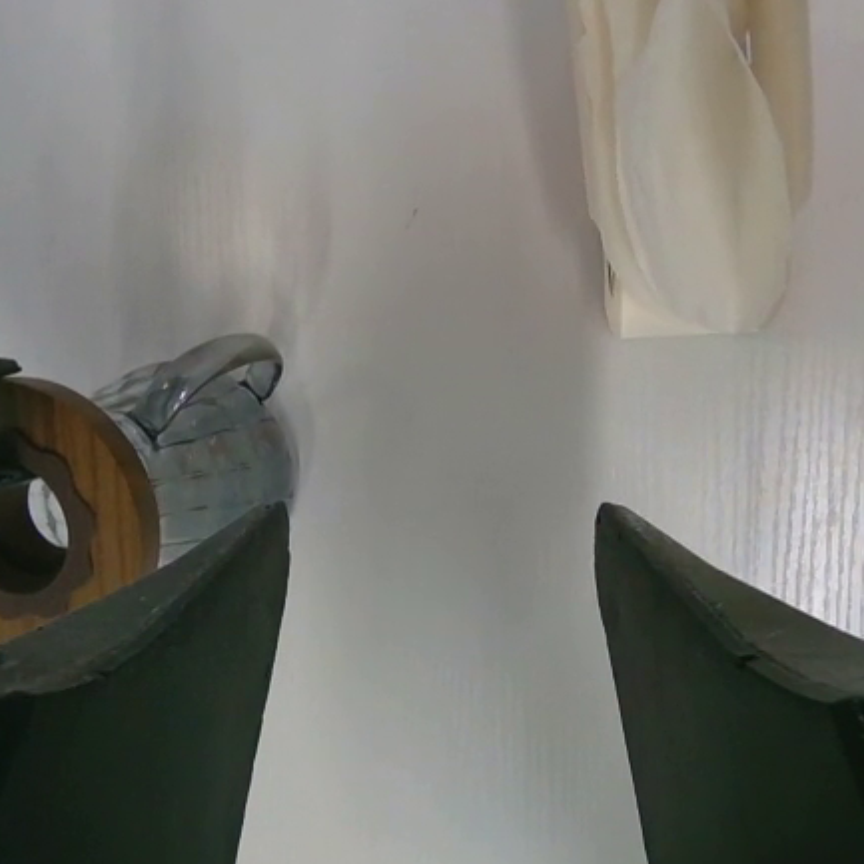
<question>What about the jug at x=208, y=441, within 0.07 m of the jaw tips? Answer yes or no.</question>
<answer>No</answer>
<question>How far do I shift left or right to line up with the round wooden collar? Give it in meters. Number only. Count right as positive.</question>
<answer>-0.153</answer>
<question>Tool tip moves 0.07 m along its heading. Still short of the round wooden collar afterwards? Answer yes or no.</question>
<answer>No</answer>
